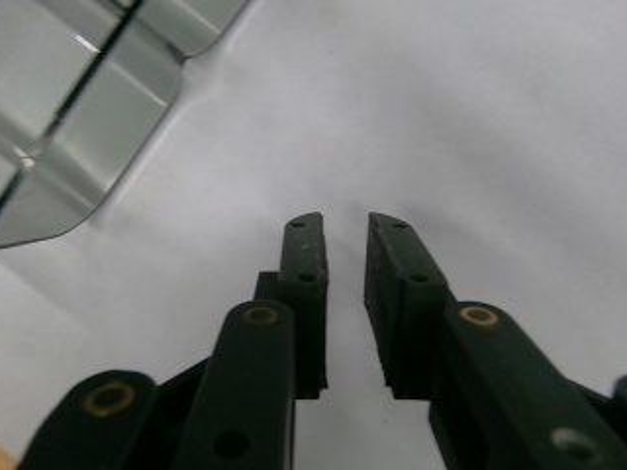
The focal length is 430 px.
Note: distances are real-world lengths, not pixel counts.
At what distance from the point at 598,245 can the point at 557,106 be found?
0.145 ft

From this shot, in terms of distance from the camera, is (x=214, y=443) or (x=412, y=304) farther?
(x=412, y=304)

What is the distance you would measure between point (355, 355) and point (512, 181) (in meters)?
0.07

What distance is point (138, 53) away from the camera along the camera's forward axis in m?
0.12

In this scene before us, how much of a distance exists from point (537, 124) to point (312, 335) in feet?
0.32

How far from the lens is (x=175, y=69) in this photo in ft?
0.41

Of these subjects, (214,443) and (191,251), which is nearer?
(214,443)

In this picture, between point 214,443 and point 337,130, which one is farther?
point 337,130

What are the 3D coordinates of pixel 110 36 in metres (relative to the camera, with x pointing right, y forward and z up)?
(-0.060, 0.124, 0.059)

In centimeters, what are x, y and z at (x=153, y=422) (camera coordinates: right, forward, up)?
(-2.1, 5.6, -2.5)

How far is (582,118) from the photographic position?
0.13 m

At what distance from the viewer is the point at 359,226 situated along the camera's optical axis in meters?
0.13

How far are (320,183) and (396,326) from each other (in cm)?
6.2

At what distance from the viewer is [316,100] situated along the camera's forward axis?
4.95 inches

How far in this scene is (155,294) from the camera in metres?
0.13

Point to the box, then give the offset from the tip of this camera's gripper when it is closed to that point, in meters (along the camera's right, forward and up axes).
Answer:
[22,108], offset (-0.095, 0.014, 0.047)

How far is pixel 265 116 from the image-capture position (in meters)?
0.13

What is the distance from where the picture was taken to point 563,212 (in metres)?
0.13
